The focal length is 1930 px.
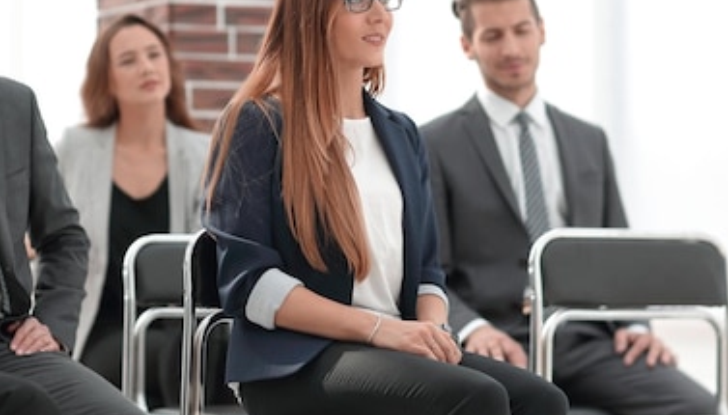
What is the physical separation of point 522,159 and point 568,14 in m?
2.75

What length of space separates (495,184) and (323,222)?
1.08 meters

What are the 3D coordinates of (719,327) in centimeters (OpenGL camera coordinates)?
(72, -24, -397)

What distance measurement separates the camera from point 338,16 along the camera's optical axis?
132 inches

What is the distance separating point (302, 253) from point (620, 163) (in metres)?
3.85

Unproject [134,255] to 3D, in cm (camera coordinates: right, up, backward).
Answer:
(-47, -10, -397)

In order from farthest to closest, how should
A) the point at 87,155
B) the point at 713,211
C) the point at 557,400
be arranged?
the point at 713,211, the point at 87,155, the point at 557,400

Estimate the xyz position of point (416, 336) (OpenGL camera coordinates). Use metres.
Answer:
(0.08, -0.21, -3.17)

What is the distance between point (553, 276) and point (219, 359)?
859 mm

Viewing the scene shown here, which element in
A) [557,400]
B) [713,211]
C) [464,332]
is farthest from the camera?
[713,211]

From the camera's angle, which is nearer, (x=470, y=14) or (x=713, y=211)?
(x=470, y=14)

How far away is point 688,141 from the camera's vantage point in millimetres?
6672

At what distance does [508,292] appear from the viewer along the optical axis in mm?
4182

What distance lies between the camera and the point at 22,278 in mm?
3379

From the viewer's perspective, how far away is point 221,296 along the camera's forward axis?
10.7 ft

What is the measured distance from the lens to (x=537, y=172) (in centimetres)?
436

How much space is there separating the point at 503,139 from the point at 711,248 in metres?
0.58

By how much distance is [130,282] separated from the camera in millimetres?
3936

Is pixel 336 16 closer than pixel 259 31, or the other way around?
pixel 336 16

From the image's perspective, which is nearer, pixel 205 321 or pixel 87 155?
pixel 205 321

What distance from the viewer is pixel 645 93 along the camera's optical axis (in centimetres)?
682

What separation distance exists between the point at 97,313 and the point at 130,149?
492mm

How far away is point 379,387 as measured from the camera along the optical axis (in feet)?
10.1
